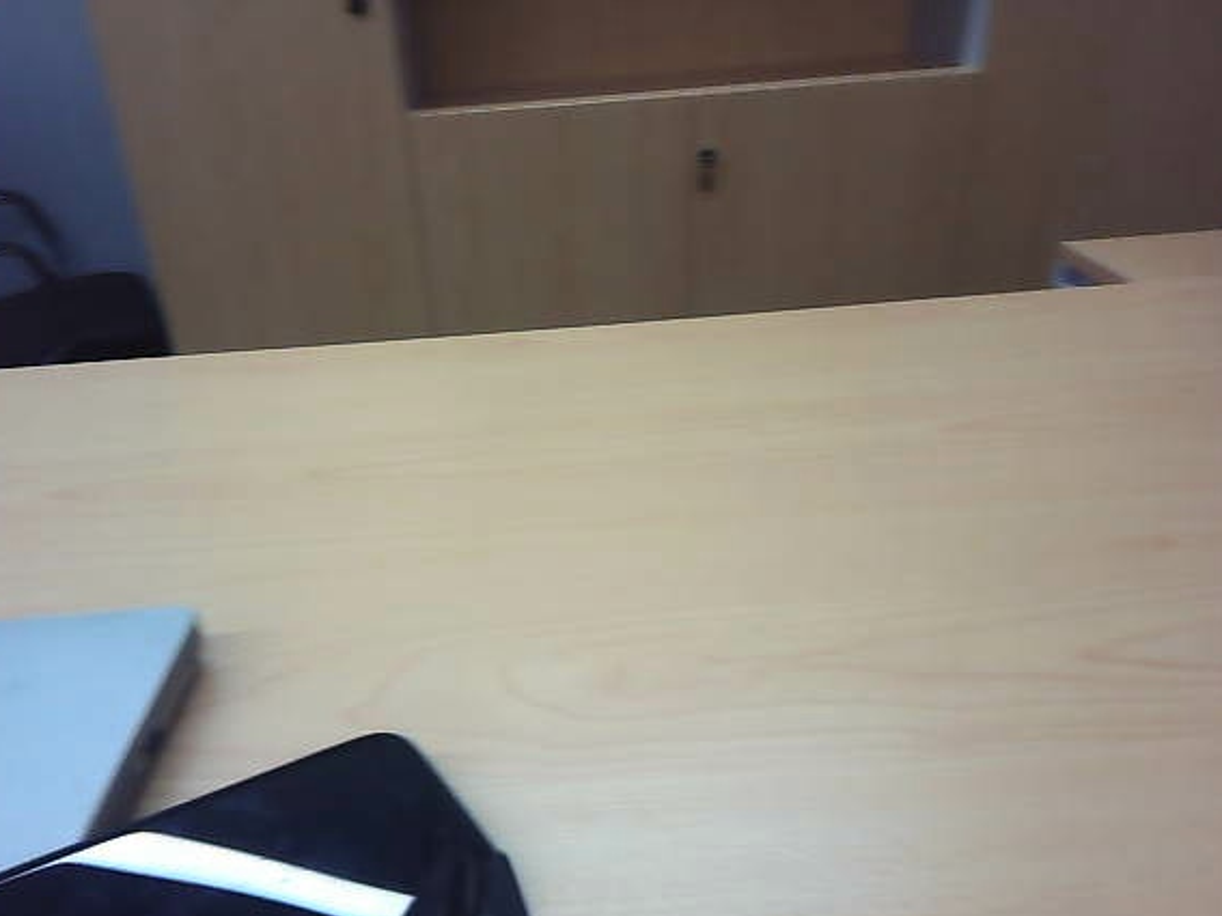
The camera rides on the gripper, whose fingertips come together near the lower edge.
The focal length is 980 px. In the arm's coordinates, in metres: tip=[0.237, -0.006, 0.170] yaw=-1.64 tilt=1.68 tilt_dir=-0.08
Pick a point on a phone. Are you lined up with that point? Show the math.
Phone: at (195, 908)
Going straight down, the gripper lands: below the picture
Gap right in the picture ≈ -0.097 m
Gap up in the picture ≈ 0.115 m
Picture right, in the arm's axes = (cos(yaw), sin(yaw)) = (cos(-1.64), sin(-1.64)) = (-0.069, -0.998)
Picture up, in the arm's axes = (-sin(yaw), cos(yaw)) = (0.998, -0.069)
Move = gap right × picture right + gap up × picture up = -0.097 × (-0.069, -0.998) + 0.115 × (0.998, -0.069) = (0.121, 0.089) m
Target = tip + move = (0.237, -0.006) + (0.121, 0.089) = (0.358, 0.083) m
Length of the move = √(0.121² + 0.089²) = 0.150 m
Lined up (within 0.02 m)? 0.150 ≥ 0.02, so no
